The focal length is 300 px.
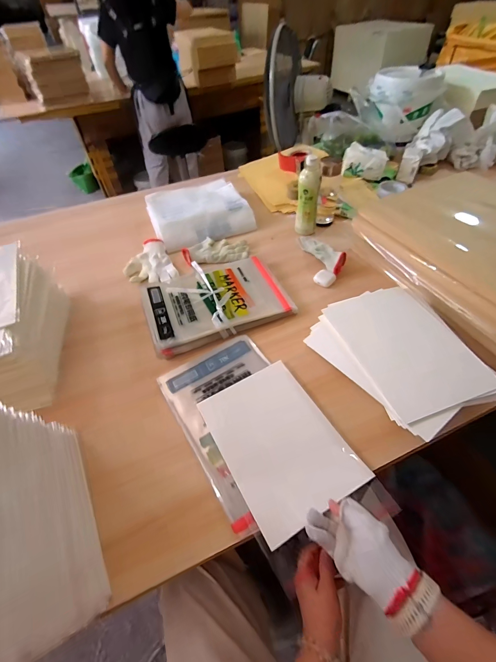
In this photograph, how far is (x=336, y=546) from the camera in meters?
0.411

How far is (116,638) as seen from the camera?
951 mm

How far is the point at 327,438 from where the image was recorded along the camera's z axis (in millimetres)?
524

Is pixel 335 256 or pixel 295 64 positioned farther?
pixel 295 64

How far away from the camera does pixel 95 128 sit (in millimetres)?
2089

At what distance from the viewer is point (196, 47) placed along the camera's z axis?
1.908 metres

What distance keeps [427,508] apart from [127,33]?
2.643 meters

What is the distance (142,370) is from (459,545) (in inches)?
35.83

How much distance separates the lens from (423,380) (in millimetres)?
520

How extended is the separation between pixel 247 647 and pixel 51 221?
3.552 ft

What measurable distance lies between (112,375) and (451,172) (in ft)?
4.427

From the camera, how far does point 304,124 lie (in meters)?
1.357

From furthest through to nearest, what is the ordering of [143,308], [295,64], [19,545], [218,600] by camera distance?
[295,64]
[143,308]
[218,600]
[19,545]

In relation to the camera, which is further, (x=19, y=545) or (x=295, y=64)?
(x=295, y=64)

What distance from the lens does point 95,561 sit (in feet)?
1.335

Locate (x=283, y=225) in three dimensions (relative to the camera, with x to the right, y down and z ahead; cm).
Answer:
(11.5, -33.8, 97.2)

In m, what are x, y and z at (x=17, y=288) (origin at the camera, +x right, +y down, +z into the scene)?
(-0.456, -0.084, 0.599)

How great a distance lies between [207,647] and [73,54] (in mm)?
2664

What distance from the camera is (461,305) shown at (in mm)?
600

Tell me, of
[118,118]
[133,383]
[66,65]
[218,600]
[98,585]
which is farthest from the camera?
[118,118]

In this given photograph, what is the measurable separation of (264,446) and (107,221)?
868 mm

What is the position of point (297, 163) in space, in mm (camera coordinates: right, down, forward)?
(181, -619, 1117)

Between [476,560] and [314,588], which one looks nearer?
[314,588]
